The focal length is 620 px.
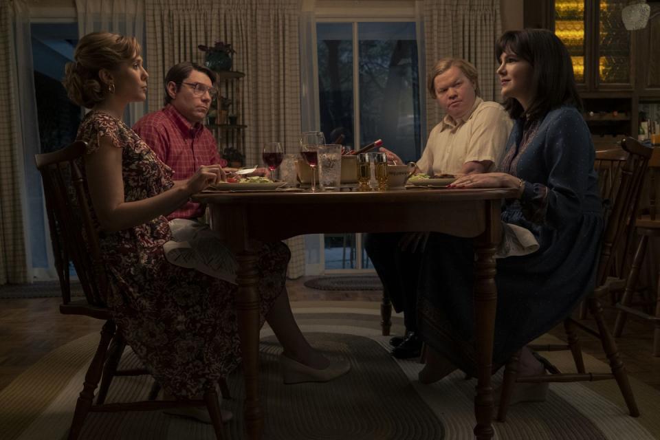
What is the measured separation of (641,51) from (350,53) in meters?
2.26

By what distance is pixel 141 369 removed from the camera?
6.40ft

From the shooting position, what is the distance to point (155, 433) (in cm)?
182

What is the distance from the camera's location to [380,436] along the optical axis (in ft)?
5.80

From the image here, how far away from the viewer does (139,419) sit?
6.38 ft

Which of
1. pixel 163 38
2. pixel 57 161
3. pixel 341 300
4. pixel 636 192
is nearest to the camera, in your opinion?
pixel 57 161

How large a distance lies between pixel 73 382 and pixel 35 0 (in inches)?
138

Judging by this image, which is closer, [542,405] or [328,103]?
[542,405]

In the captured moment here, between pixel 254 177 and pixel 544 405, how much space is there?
47.2 inches

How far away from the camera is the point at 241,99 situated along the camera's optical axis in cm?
473

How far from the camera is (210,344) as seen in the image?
168cm

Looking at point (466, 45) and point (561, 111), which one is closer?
point (561, 111)

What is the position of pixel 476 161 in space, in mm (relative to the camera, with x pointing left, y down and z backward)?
(-581, -234, -2453)

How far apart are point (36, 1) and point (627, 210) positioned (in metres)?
4.51

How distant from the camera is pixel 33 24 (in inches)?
194

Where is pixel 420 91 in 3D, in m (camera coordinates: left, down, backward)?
(-0.72, -1.03, -4.91)

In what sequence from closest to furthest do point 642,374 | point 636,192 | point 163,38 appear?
1. point 636,192
2. point 642,374
3. point 163,38

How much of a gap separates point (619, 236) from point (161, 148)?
70.6 inches

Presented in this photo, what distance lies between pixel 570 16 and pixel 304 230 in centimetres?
397

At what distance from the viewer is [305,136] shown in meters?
1.89

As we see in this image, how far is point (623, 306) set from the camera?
2.63 meters

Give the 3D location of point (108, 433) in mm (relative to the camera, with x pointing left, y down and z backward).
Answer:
(659, 634, -1833)

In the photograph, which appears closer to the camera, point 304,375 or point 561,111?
point 561,111
